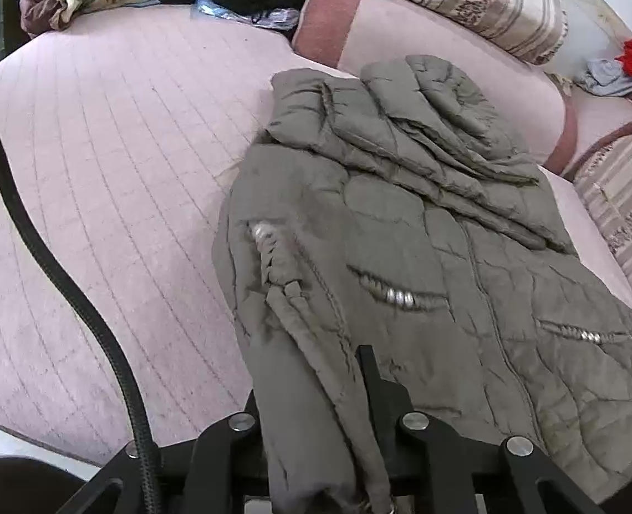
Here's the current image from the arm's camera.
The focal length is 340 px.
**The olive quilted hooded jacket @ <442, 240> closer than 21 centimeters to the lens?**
no

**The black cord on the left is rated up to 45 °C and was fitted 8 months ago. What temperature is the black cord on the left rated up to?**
Up to 45 °C

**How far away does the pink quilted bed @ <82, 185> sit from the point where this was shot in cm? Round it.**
The pink quilted bed @ <82, 185> is at a depth of 27 centimeters.

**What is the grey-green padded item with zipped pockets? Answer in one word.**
Jacket

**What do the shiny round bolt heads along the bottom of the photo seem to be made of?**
They seem to be made of metal.

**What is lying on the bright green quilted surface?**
The quilted surface is pale pink, not bright green.

